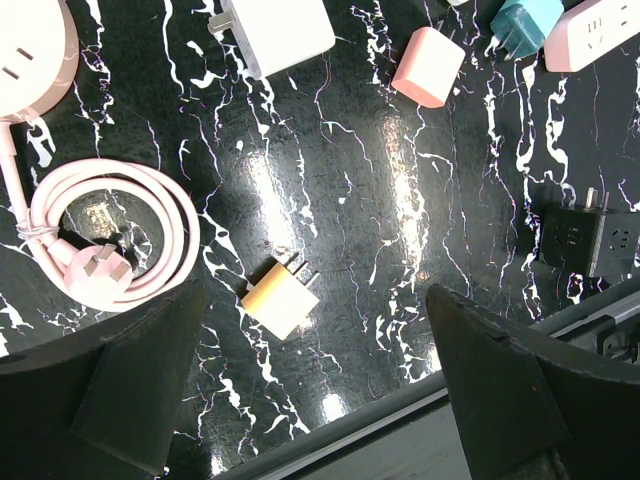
> What is the position of the white adapter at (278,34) relative to the gripper's fingertip point, as x, y, z in centimetres with camera axes x right, y down, z forward?
(-2.5, -15.0, 9.3)
